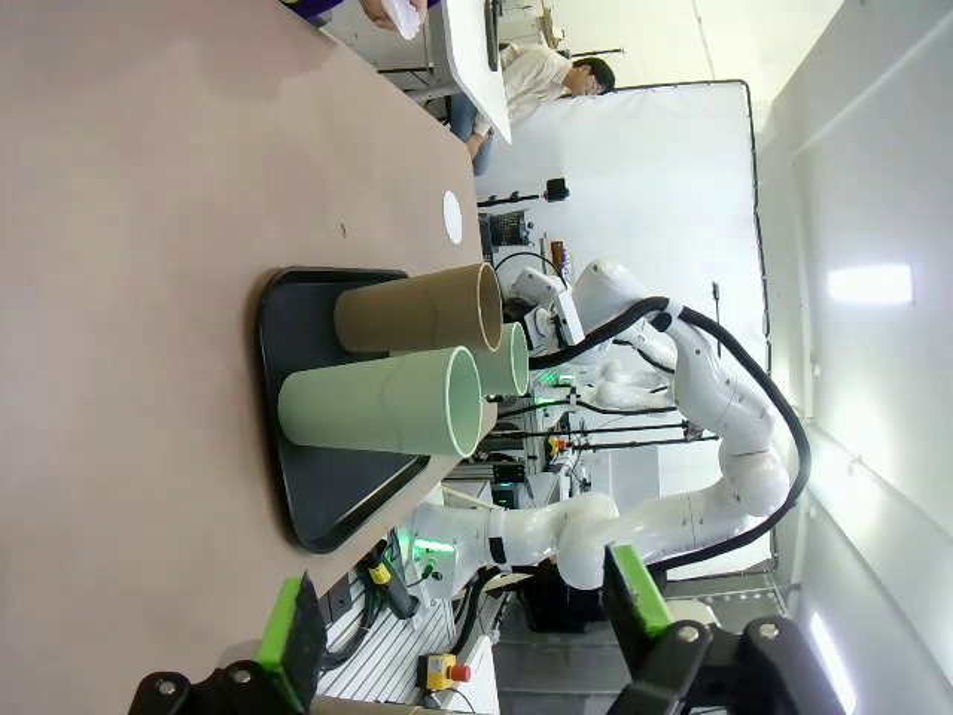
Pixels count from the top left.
[request] To place the tray at (x=332, y=490) at the horizontal centre of the image, should we move it left or right?
[reply] right
[request] Is the width of the cup shorter than 0.16 m? Return a boolean.
[reply] true
[request] If the cup at (x=414, y=402) marks the destination, how far should the tray at (x=332, y=490) travel left/right, up/down and forward/back as the camera sees it? I need it in metres. Use signs: + is left and up and forward.
[reply] (-0.098, +0.098, -0.138)
